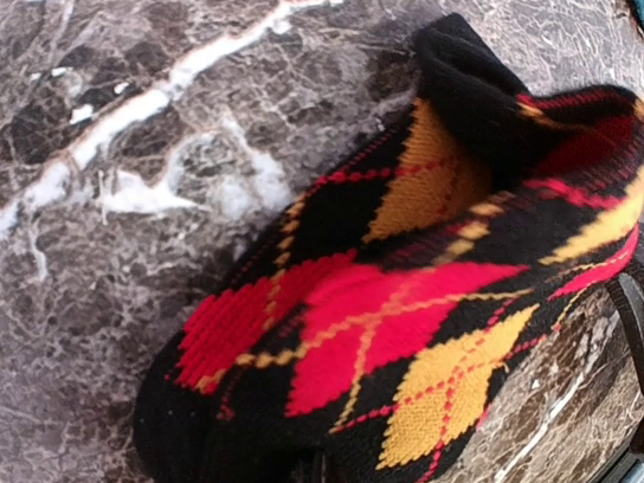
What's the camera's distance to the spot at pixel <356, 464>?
3.4 in
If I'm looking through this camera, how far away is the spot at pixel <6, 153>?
2.7 in
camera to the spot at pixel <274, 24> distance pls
3.4 in
